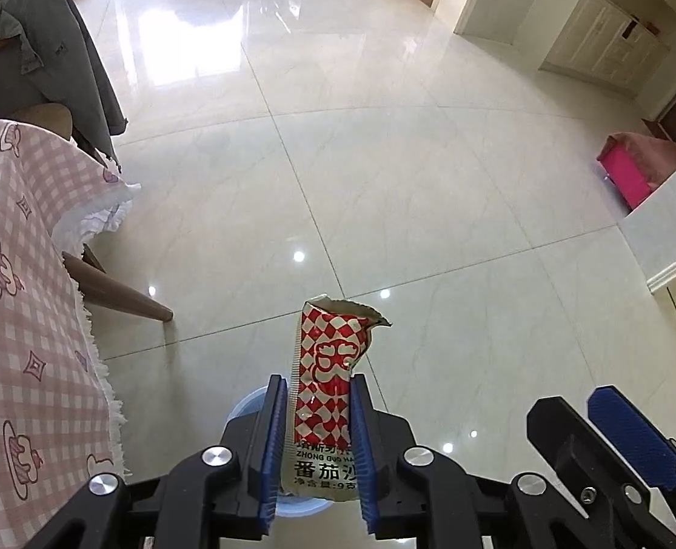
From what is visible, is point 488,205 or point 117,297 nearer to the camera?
point 117,297

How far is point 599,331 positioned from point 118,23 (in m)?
2.930

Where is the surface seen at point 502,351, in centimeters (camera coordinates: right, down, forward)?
(51.2, 23.0, 106.1)

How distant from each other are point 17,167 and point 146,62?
1588mm

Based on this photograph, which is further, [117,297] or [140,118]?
[140,118]

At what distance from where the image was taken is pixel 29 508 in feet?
0.457

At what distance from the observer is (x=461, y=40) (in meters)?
2.095

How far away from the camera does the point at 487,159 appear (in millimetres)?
1471

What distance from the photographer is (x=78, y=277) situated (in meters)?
0.477

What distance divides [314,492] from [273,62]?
5.869 feet

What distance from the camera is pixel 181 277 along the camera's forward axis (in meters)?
0.966

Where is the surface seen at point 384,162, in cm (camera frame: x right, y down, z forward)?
(17.0, -41.0, 132.0)

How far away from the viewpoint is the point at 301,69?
5.005 feet

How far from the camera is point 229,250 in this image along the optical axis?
3.381ft

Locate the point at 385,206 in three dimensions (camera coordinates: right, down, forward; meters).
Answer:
(0.159, -0.226, 1.219)

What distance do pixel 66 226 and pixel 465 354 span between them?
1.012m

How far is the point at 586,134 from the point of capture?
1.905 m

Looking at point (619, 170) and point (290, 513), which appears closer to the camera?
point (290, 513)

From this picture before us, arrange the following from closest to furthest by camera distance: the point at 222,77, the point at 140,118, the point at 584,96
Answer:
1. the point at 140,118
2. the point at 222,77
3. the point at 584,96

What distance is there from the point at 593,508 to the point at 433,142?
1532 mm

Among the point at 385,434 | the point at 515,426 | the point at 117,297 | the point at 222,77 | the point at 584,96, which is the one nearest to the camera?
the point at 385,434

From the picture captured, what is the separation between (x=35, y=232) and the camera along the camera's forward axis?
0.904ft

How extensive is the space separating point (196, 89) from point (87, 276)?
1163 mm
